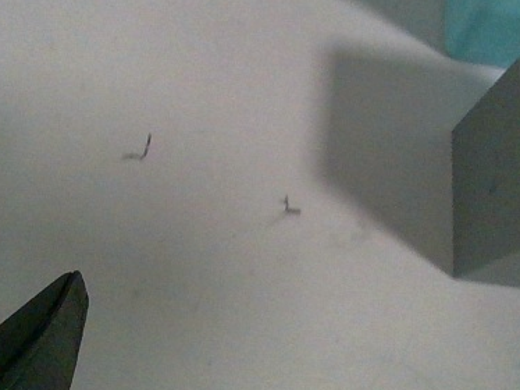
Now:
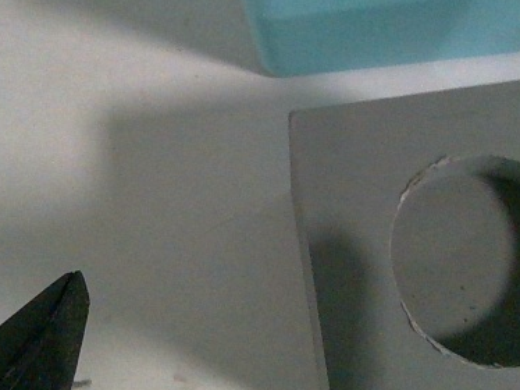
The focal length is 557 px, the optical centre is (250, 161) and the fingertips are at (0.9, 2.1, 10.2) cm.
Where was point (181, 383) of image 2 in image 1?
[361, 228]
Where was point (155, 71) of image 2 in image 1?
[370, 31]
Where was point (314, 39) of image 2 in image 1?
[507, 33]
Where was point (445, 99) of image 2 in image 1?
out of view
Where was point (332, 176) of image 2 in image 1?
out of view
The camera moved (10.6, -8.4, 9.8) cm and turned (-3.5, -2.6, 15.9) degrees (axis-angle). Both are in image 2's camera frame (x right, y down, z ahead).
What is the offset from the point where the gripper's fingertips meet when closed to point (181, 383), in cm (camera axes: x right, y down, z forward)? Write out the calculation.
In image 1: (361, 228)
Lens distortion: small
Corrected for the turn = (361, 228) rotated by (3.5, 2.6, -15.9) degrees = (396, 158)
Parallax in y = 158 - 383 = -225 px
Pixels from centre = 158 - 161 = -3 px
Depth = (focal length * move down - pixels from centre * move ahead) / parallax = (557 * (-8.4) - (-3) * 9.8) / (-225) = (-4678.8 - (-29.4)) / (-225) = -4649.4 / (-225) = 20.7 cm
Right of the camera = (x - centre x) * depth / focal length = (181 - 250) * 20.7 / 557 = -2.6 cm
Down from the camera = (y - centre y) * depth / focal length = (383 - 161) * 20.7 / 557 = 8.3 cm
From the fingertips = (right, down, depth) - fingertips = (-2.6, 8.3, 20.7) - (0.9, 2.1, 10.2) = (-3.5, 6.2, 10.5) cm
If I closed now, would that point be between the fingertips? no
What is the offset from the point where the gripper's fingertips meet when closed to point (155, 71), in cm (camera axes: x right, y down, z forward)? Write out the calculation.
In image 1: (370, 31)
Lens distortion: small
Corrected for the turn = (370, 31) rotated by (3.5, 2.6, -15.9) degrees = (353, -39)
Parallax in x = 353 - 155 = 198 px
Pixels from centre = 353 - 250 = 103 px
Depth = (focal length * move right - pixels from centre * move ahead) / parallax = (557 * 10.6 - 103 * 9.8) / 198 = (5904.2 - 1009.4) / 198 = 4894.8 / 198 = 24.7 cm
Right of the camera = (x - centre x) * depth / focal length = (155 - 250) * 24.7 / 557 = -4.2 cm
Down from the camera = (y - centre y) * depth / focal length = (71 - 161) * 24.7 / 557 = -4.0 cm
From the fingertips = (right, down, depth) - fingertips = (-4.2, -4.0, 24.7) - (0.9, 2.1, 10.2) = (-5.1, -6.1, 14.5) cm
If I closed now, would that point be between the fingertips? no
